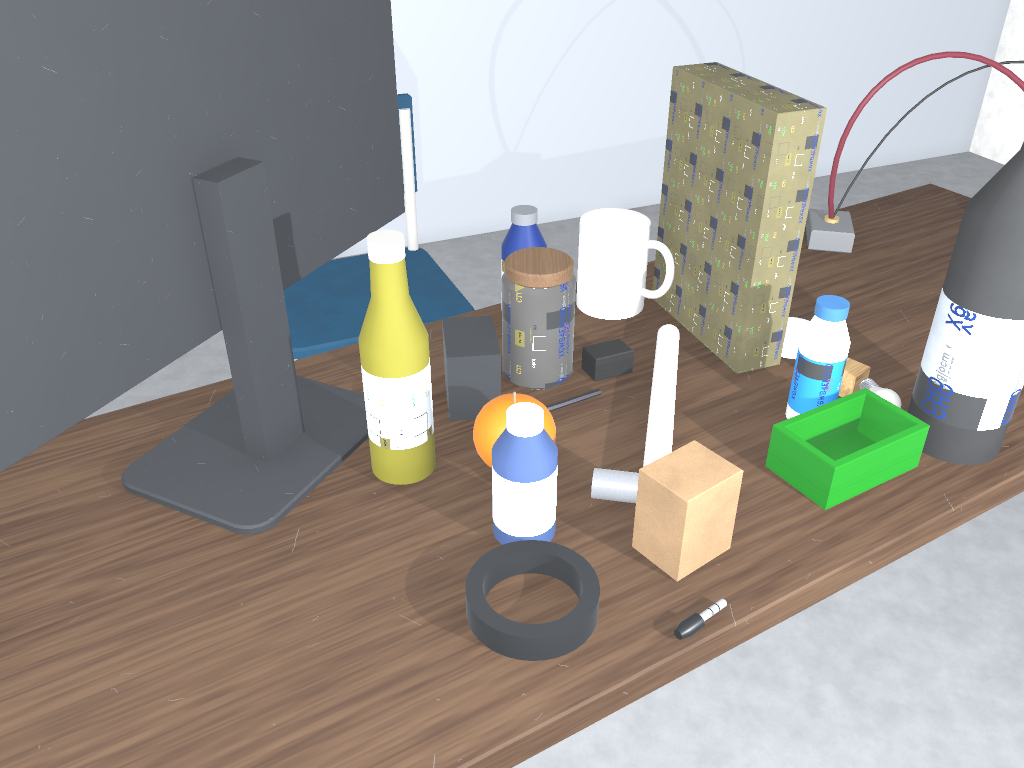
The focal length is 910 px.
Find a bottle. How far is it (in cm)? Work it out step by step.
Pixel: (820, 357)
Edge pixels: (797, 354), (845, 363)
Size in pixels = √((845 − 797)² + (363 − 354)²) = 49 px
Actual size ≈ 4.5 cm
Distance from the camera = focal length × actual size ÷ size in pixels = 910 × 4.5 ÷ 49 = 83.6 cm
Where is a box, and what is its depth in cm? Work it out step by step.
Pixel: (686, 509)
Edge pixels: (672, 577), (696, 441)
Size in pixels = √((696 − 672)² + (577 − 441)²) = 138 px
Actual size ≈ 11.1 cm
Distance from the camera = focal length × actual size ÷ size in pixels = 910 × 11.1 ÷ 138 = 73.2 cm
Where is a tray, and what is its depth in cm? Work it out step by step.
Pixel: (842, 438)
Edge pixels: (780, 476), (910, 415)
Size in pixels = √((910 − 780)² + (476 − 415)²) = 144 px
Actual size ≈ 13.6 cm
Distance from the camera = focal length × actual size ÷ size in pixels = 910 × 13.6 ÷ 144 = 85.9 cm
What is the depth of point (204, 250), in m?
0.739
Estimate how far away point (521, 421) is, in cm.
70.4
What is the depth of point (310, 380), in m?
0.962
